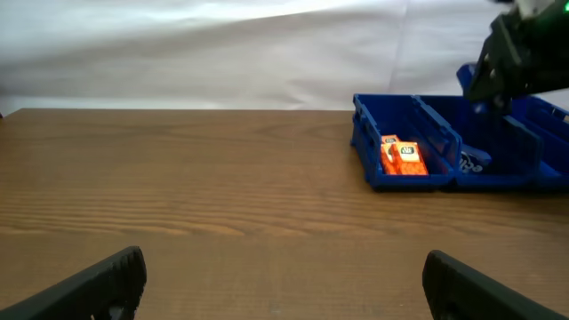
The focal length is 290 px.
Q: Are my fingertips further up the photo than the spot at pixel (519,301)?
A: yes
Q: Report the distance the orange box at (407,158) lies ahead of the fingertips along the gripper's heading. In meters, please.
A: 0.284 m
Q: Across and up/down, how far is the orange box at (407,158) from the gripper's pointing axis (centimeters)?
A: right: 15.4 cm, down: 9.5 cm
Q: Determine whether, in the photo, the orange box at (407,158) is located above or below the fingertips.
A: above
